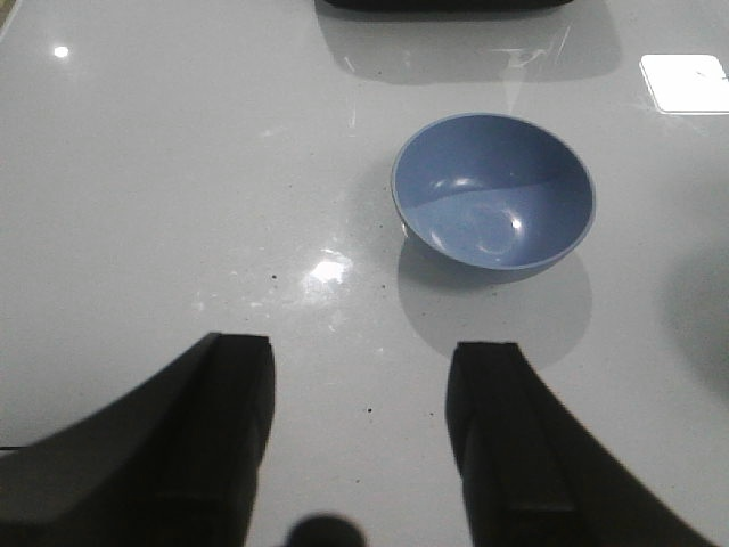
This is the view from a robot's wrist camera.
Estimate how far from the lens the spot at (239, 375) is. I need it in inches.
4.0 in
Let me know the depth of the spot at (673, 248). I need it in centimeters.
41.0 cm
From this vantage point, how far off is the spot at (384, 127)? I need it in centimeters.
47.9 cm
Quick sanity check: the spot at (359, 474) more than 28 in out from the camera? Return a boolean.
false
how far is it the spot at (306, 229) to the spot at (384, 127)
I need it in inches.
4.9 in
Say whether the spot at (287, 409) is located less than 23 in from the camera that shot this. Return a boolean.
true
